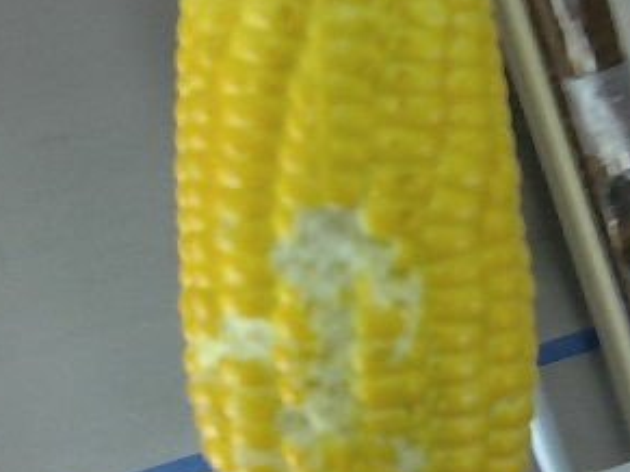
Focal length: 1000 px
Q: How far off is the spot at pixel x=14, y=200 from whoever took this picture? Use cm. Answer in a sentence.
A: The spot at pixel x=14, y=200 has a depth from the camera of 42.1 cm.
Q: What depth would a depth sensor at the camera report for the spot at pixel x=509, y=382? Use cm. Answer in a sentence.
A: In camera coordinates, the spot at pixel x=509, y=382 has a depth of 12.5 cm.
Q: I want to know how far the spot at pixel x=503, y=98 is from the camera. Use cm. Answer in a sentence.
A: The depth of the spot at pixel x=503, y=98 is 12.5 cm.
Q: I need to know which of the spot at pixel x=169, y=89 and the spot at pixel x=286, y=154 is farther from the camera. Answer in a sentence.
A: Of the two, the spot at pixel x=169, y=89 and the spot at pixel x=286, y=154, the farther is the spot at pixel x=169, y=89.
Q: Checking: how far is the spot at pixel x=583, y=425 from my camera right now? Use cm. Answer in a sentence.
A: Relative to the camera, the spot at pixel x=583, y=425 sits at a depth of 45.6 cm.
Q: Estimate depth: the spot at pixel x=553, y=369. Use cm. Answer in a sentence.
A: From where the picture was taken, the spot at pixel x=553, y=369 is about 45.1 cm away.
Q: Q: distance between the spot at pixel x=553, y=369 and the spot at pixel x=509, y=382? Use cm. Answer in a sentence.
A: Between the spot at pixel x=553, y=369 and the spot at pixel x=509, y=382, the distance is 33.8 cm.
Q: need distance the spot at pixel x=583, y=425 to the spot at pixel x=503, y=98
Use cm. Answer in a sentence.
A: The direct distance between the spot at pixel x=583, y=425 and the spot at pixel x=503, y=98 works out to 36.0 cm.
